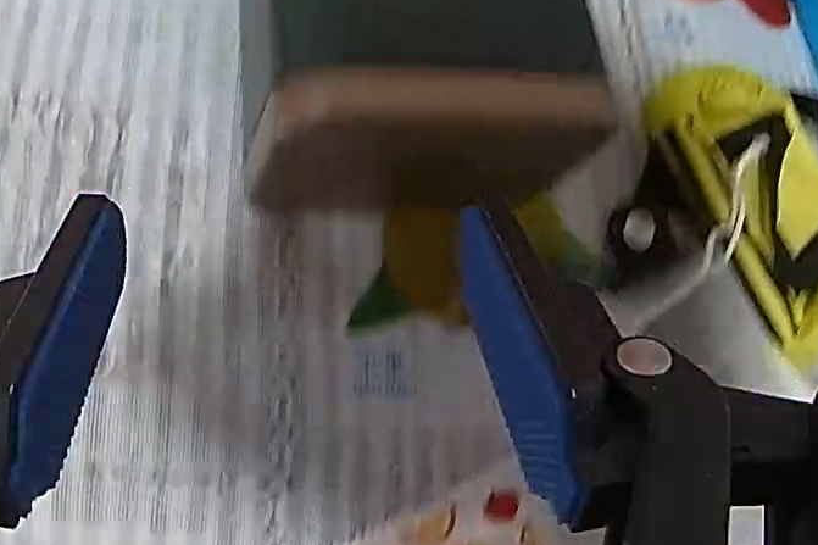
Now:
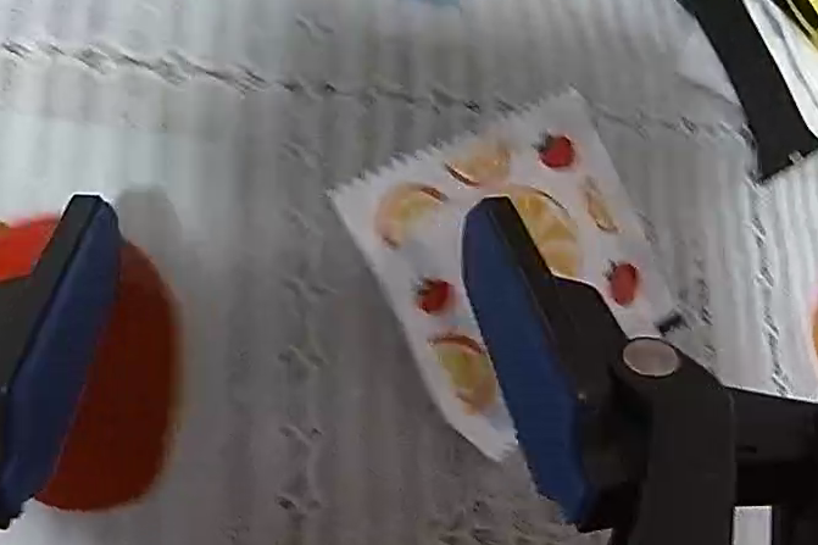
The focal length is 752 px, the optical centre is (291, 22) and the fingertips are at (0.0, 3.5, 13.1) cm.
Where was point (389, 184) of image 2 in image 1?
out of view
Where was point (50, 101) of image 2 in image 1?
[61, 505]
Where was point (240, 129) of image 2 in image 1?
[219, 521]
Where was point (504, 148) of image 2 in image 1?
[451, 510]
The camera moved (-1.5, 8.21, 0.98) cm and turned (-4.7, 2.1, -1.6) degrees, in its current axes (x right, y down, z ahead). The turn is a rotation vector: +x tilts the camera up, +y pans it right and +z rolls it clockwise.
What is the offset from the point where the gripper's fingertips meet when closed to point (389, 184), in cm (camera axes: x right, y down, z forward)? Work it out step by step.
Match in image 1: out of view, so can't triangulate
Depth ≈ 14.5 cm
Right of the camera = (x - centre x) * depth / focal length = (389 - 291) * 14.5 / 752 = 1.9 cm
Down from the camera = (y - centre y) * depth / focal length = (184 - 22) * 14.5 / 752 = 3.1 cm
Offset = (right, down, depth) - fingertips = (1.9, 3.1, 14.5) - (0.0, 3.5, 13.1) = (1.9, -0.4, 1.4) cm
Between the fingers? maybe
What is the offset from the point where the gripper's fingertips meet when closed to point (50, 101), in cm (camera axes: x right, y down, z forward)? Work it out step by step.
Match in image 1: (61, 505)
Lens distortion: too large to triangulate
Depth ≈ 13.7 cm
Right of the camera ≈ -4.6 cm
Down from the camera ≈ 1.5 cm
Offset = (right, down, depth) - fingertips = (-4.6, 1.5, 13.7) - (0.0, 3.5, 13.1) = (-4.6, -2.0, 0.6) cm
Between the fingers? maybe
